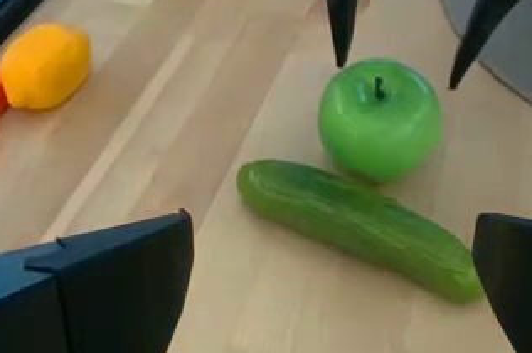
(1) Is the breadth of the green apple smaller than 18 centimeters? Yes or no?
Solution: yes
